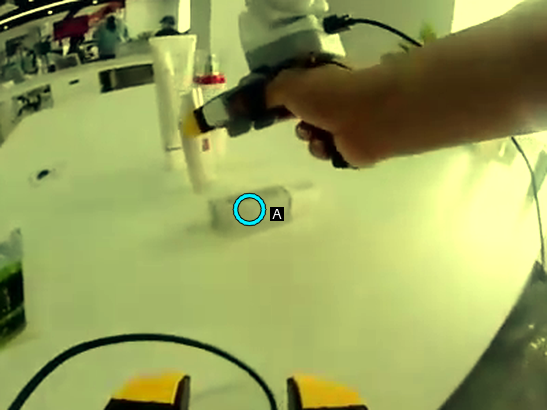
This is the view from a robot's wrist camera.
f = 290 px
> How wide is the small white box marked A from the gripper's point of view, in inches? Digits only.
1.6
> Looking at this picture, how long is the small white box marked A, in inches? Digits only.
3.4
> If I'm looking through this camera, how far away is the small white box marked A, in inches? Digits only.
11.1
